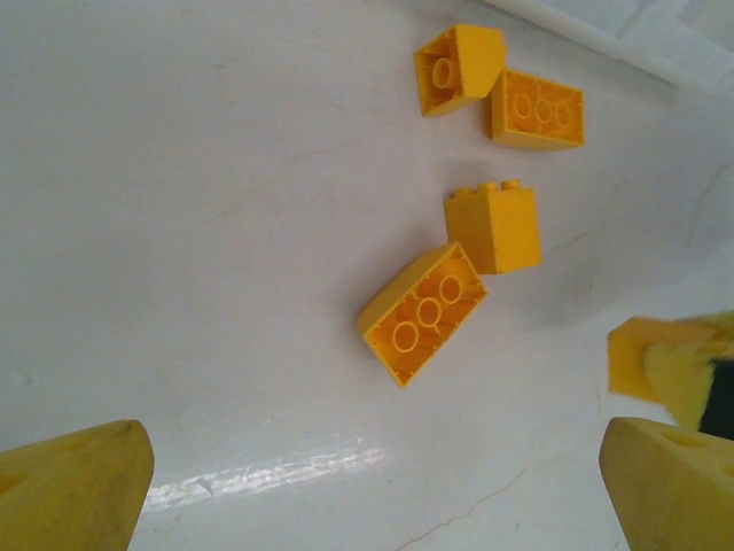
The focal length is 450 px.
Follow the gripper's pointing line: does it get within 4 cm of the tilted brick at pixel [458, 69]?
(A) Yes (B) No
(B) No
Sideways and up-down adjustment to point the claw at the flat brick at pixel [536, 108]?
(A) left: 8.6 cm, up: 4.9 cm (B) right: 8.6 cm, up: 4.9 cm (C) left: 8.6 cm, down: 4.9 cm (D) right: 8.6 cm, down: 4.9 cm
(B) right: 8.6 cm, up: 4.9 cm
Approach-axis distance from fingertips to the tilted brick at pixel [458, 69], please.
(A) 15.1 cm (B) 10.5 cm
(A) 15.1 cm
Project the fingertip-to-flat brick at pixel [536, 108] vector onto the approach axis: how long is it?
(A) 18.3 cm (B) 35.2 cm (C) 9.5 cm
(A) 18.3 cm
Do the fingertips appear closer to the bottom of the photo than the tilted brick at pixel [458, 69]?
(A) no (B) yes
(B) yes
